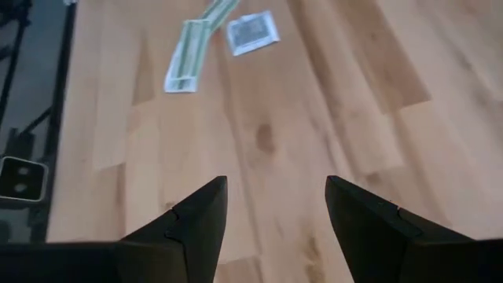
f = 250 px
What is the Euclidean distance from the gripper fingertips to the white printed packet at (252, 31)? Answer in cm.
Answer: 24.0 cm
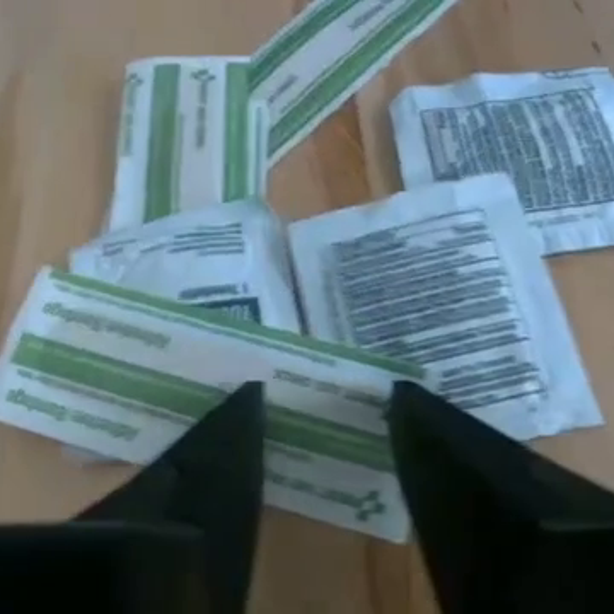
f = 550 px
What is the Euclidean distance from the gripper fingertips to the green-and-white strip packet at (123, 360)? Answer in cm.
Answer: 4.8 cm
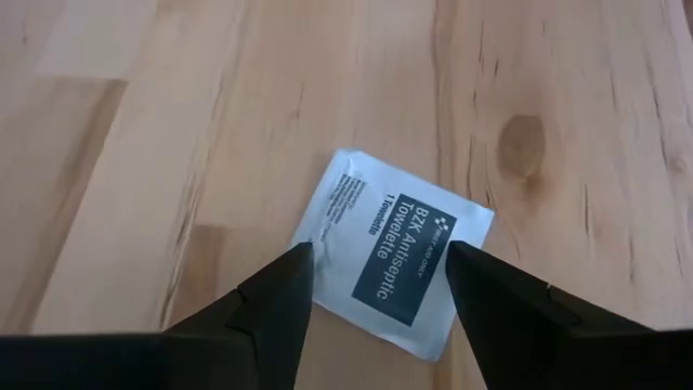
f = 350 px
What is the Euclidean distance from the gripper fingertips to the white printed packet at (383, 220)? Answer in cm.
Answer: 1.1 cm
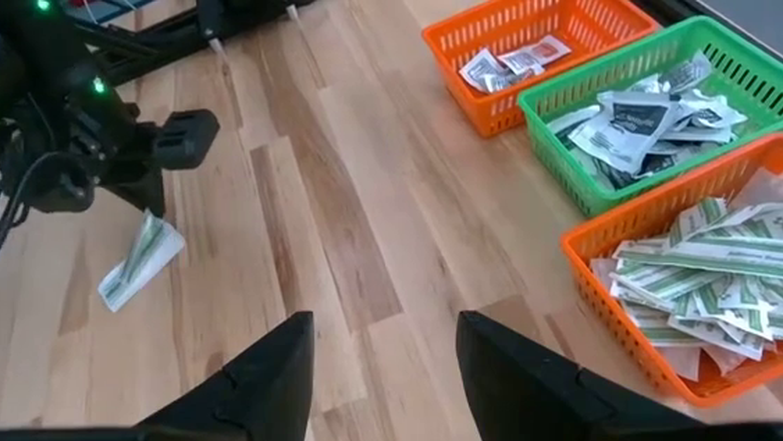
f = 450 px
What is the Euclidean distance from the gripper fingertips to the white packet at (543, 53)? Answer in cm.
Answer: 40.9 cm
